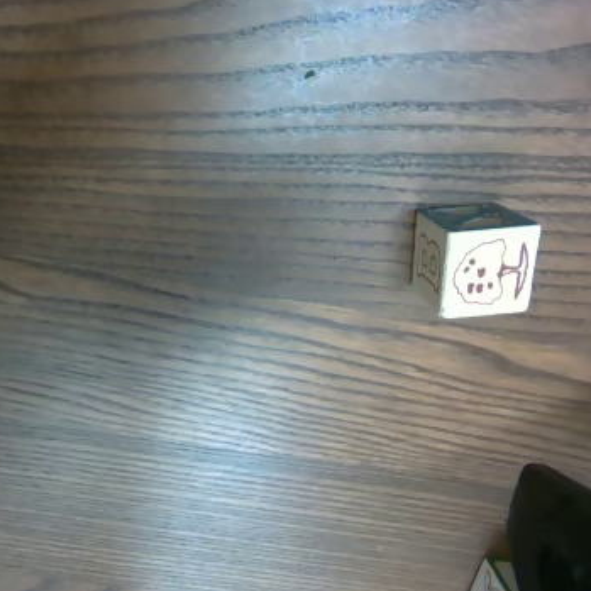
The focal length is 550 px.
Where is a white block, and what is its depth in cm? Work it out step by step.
Location: (476, 239)
Edges: (414, 260), (534, 260)
Apparent span = 534 − 414 = 120 px
True span ≈ 3.8 cm
Distance from the camera = focal length × true span / apparent span = 550 × 3.8 / 120 = 17.4 cm
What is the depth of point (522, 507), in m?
0.086
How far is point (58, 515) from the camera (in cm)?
25.1
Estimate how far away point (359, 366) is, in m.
0.225
